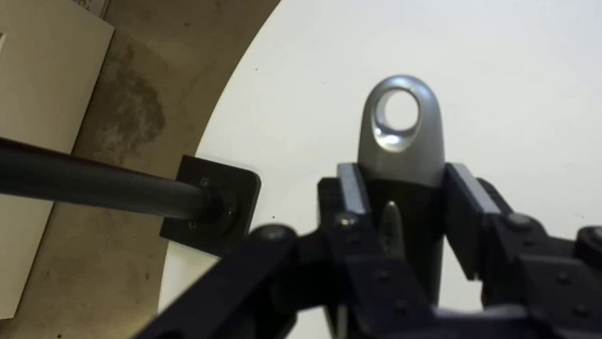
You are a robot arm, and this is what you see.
> Which is nearer to the camera, would you say: point <512, 47> or the black spoon at <402, 165>?
(A) point <512, 47> (B) the black spoon at <402, 165>
(B)
> What's the depth to point <278, 40>?
(A) 22 centimetres (B) 45 centimetres
(B)
> I want to know how far point <309, 88> is from the camera.
(A) 23 centimetres (B) 81 centimetres (C) 43 centimetres (D) 12 centimetres
(C)
